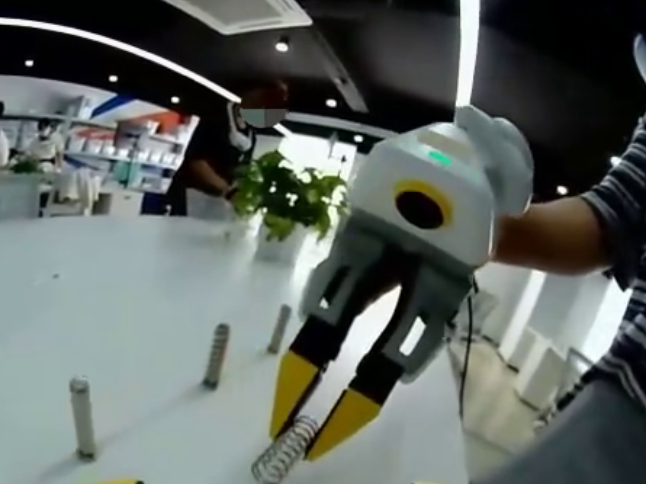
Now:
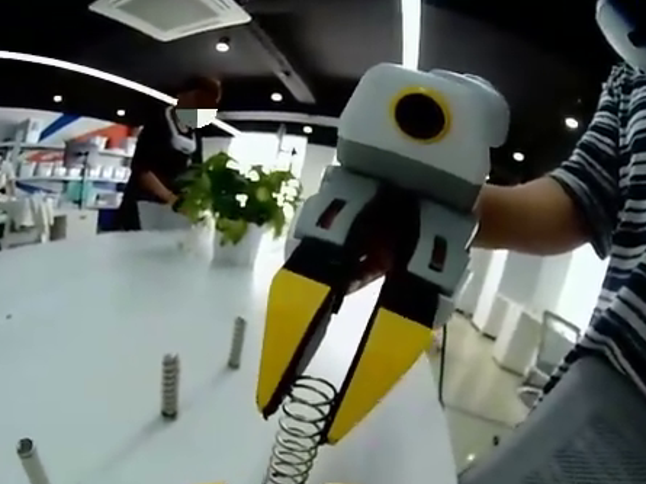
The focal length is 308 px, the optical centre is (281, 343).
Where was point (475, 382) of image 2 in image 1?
[493, 411]
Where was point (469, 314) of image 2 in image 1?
[496, 343]
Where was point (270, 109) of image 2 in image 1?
[324, 115]
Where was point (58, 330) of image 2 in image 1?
[105, 296]
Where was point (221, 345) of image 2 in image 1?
[264, 329]
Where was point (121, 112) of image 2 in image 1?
[175, 100]
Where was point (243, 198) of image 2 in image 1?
[292, 197]
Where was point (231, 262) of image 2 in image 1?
[274, 257]
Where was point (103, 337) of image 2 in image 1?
[150, 308]
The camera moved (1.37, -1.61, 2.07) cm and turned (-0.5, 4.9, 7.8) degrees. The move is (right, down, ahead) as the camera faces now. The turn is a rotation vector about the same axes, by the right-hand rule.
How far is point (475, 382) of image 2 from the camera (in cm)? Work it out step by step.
In image 1: (493, 411)
Lens distortion: too large to triangulate
Depth: about 263.1 cm
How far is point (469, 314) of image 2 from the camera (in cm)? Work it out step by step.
In image 1: (496, 343)
Lens distortion: too large to triangulate
Depth: about 475.9 cm
